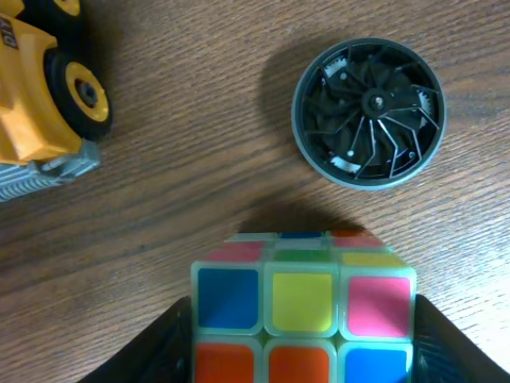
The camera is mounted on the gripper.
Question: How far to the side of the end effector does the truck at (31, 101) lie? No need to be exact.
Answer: Left 8 centimetres.

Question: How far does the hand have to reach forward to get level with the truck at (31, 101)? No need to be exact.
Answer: Around 4 centimetres.

